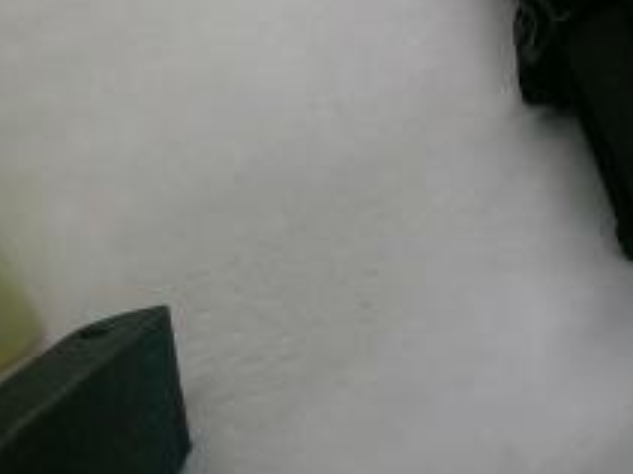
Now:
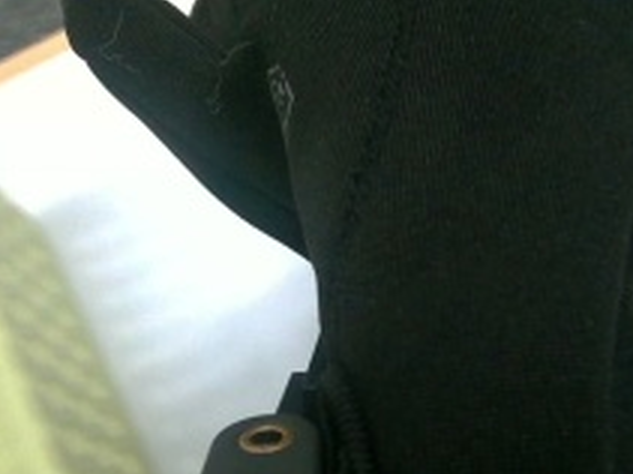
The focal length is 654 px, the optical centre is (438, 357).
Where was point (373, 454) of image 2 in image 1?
moved
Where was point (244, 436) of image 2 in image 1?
on the gripper
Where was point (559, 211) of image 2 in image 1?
out of view
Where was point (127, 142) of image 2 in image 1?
out of view
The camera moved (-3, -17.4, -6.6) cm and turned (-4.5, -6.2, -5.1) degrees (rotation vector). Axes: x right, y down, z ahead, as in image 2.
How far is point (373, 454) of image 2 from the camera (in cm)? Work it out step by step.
Match in image 1: it moved, so can't triangulate
Depth ≈ 7.6 cm
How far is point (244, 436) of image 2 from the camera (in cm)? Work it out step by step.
Match in image 1: it moves with the camera, so can't triangulate
Depth ≈ 7.7 cm
